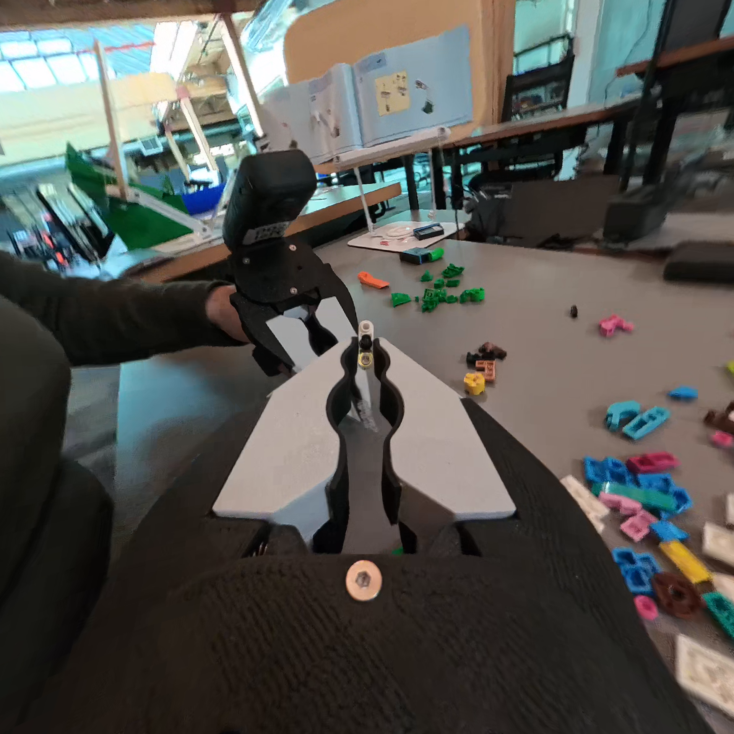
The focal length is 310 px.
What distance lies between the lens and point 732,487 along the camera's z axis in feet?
0.526

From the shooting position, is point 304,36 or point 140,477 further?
point 304,36

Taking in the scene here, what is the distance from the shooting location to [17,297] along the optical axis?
27.8 centimetres

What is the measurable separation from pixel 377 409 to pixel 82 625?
232mm

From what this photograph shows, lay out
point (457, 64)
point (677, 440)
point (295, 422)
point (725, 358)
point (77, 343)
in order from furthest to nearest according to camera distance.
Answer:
1. point (457, 64)
2. point (77, 343)
3. point (725, 358)
4. point (677, 440)
5. point (295, 422)

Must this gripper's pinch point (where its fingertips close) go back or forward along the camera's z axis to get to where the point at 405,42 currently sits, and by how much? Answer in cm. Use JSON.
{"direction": "forward", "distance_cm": 35.4}

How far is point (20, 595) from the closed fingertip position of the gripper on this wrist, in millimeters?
238

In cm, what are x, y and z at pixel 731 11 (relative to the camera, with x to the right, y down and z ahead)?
(251.0, -245.0, 212.3)

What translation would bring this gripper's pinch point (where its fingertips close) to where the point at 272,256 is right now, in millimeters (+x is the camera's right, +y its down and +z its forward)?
(-76, -75, 94)

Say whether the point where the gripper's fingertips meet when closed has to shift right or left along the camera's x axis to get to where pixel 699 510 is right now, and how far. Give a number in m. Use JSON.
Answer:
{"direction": "right", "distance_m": 0.169}

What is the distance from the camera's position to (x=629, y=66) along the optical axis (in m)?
1.130

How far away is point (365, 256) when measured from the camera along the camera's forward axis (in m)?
0.619

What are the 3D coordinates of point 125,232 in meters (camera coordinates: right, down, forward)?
(-0.663, -0.370, 0.847)

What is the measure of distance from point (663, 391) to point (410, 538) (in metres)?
0.205

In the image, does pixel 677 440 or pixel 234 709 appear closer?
pixel 234 709

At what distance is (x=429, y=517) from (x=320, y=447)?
0.031 metres

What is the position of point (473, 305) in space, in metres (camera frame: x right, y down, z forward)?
(0.128, -0.074, 0.370)

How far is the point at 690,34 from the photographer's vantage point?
155.9 cm

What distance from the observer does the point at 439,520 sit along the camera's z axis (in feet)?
0.214

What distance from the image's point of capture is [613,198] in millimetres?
410

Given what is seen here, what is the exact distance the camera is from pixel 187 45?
192.23 inches

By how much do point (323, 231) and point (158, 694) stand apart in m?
0.852

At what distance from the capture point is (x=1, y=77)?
406.9 cm

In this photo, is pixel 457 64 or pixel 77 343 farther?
pixel 457 64

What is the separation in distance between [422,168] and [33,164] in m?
5.707

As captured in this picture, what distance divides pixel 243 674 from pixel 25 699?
234mm

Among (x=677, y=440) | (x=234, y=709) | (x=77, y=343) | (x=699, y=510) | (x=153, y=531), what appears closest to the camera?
(x=234, y=709)
